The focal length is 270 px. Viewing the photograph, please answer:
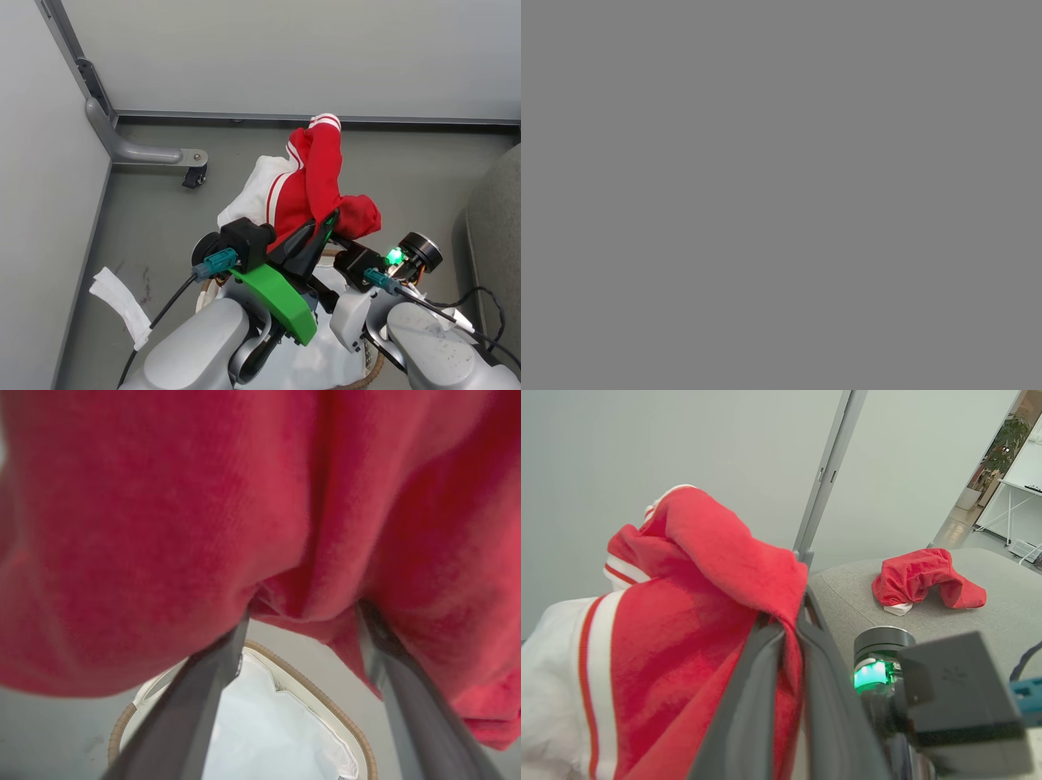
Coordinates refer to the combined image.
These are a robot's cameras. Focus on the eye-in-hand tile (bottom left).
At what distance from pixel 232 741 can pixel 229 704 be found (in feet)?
0.176

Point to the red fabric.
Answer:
(161, 526)

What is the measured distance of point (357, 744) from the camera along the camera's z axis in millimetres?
323

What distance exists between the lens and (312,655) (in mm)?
574

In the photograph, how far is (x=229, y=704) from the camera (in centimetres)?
43.5

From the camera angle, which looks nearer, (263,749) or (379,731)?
(263,749)

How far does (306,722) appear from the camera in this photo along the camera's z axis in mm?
383

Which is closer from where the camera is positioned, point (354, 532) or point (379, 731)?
point (354, 532)

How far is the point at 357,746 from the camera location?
0.323 metres

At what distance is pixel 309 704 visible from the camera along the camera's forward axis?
14.40 inches

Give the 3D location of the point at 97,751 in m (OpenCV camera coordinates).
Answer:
(-0.263, 0.270, 0.448)

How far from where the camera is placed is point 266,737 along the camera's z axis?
0.412 metres

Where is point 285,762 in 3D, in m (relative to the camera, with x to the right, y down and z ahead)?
(0.039, 0.268, 0.392)

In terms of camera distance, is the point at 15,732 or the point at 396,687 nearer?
the point at 396,687

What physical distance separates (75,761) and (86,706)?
0.268ft

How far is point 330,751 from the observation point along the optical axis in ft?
1.165

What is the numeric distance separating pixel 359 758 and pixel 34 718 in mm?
517

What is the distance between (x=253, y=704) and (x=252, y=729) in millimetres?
38
